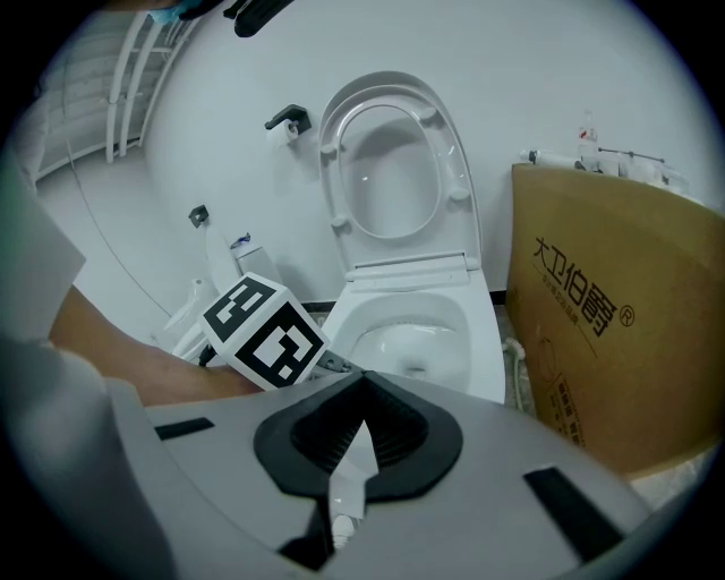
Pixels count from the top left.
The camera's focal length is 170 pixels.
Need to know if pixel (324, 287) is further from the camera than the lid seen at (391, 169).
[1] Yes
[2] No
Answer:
[1]
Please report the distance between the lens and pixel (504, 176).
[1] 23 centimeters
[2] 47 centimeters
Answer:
[2]
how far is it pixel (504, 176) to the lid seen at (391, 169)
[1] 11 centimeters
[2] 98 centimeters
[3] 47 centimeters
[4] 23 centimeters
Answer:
[3]
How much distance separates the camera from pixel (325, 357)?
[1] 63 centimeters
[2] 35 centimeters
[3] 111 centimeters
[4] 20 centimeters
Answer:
[4]
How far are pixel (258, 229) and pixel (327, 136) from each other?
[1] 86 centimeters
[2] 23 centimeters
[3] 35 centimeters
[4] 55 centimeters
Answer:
[1]
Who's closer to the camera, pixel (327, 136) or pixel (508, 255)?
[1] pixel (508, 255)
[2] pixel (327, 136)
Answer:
[2]
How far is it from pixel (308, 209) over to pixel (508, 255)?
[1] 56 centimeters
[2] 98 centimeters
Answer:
[2]
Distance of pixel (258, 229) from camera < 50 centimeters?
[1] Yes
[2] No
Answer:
[2]
